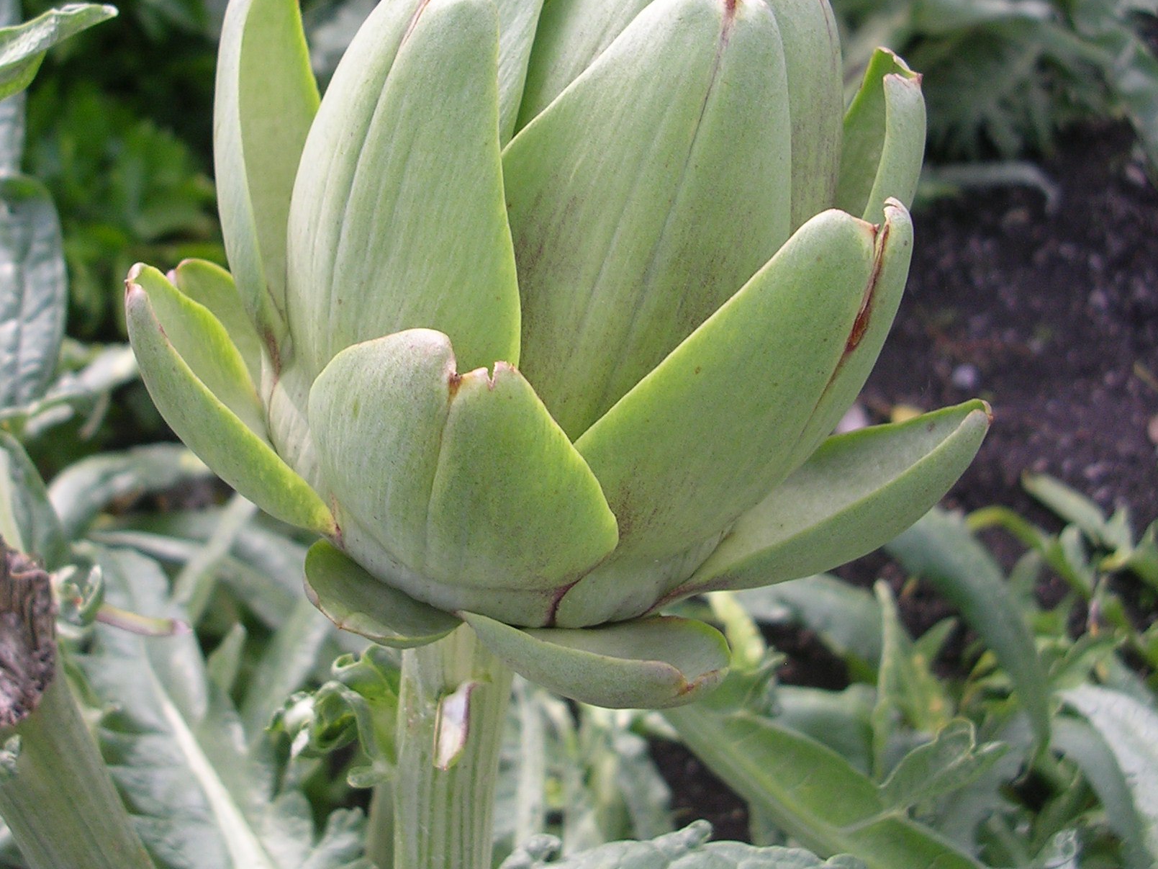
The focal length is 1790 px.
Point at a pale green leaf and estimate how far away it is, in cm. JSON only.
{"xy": [645, 199], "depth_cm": 23.7}
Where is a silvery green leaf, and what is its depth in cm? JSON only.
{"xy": [848, 497], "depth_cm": 25.5}
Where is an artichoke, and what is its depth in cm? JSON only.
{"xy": [558, 290], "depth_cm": 24.2}
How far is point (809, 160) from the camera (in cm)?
24.8
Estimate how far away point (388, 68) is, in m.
0.240
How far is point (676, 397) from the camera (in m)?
0.233
